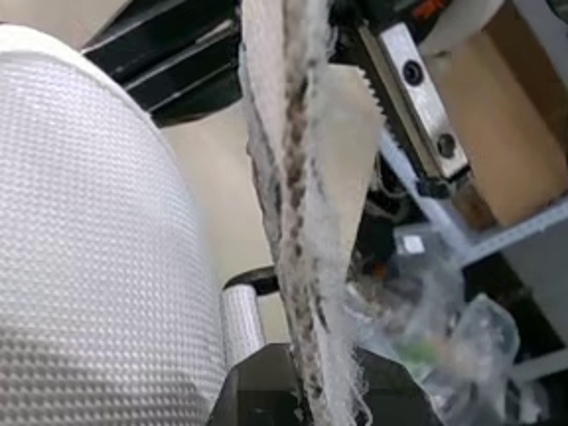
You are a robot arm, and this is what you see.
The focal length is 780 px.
Let me know the depth of the surface at 101,101. Roughly is fine. Write numbers in words. -> twelve centimetres
How far back from the lens is the surface at 38,322? Roughly is fine. Write numbers in words. -> eight centimetres
From the viewpoint of this shot, is the surface at 446,150 under 16 centimetres away? Reply YES or NO. -> NO
Tell which is farther away: the surface at 20,399 or the surface at 419,150. -> the surface at 419,150
Quick one: depth of the surface at 68,399? Roughly is fine. Write numbers in words. -> eight centimetres
Guess how far the surface at 107,176 is from the lens. Roughly is fine. Write numbers in words. -> eleven centimetres
What's the spatial distance between the surface at 419,150 and the surface at 107,176? Roughly is fine. Write numbers in words. -> eleven centimetres
